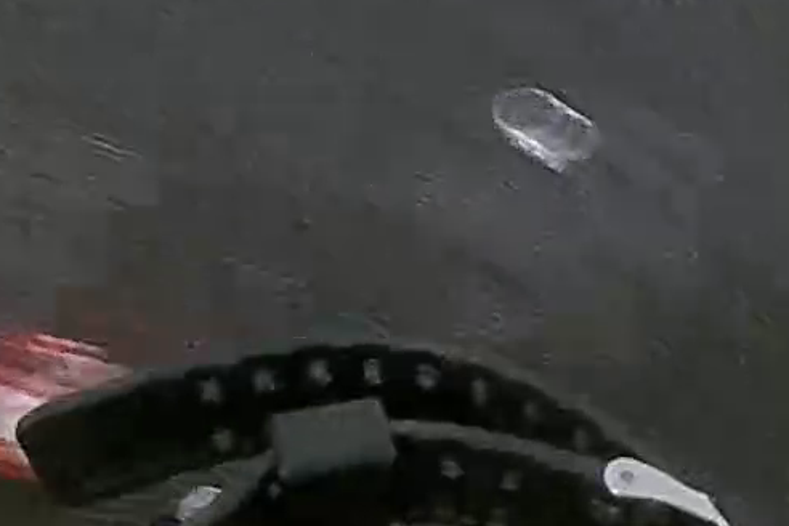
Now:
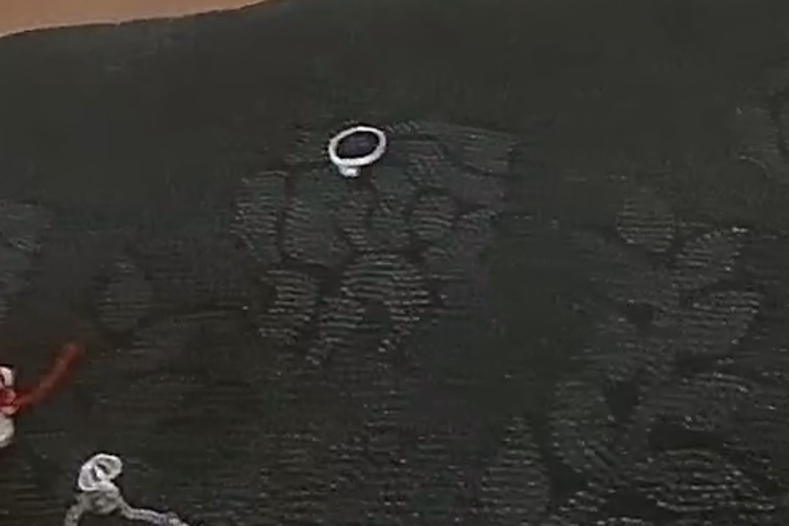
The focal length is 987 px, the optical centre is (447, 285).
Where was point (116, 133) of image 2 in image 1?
[228, 59]
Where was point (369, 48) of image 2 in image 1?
[540, 1]
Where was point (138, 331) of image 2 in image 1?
[269, 321]
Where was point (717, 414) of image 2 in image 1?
out of view
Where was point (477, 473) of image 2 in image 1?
out of view
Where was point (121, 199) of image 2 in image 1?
[239, 144]
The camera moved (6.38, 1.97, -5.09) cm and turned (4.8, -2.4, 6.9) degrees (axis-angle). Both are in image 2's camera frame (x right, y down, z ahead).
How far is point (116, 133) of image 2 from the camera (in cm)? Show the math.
Match in image 1: (228, 59)
Lens distortion: too large to triangulate
Depth by eye ~ 36.0 cm
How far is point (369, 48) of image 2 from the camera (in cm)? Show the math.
Match in image 1: (540, 1)
Lens distortion: too large to triangulate
Depth by eye ~ 36.9 cm
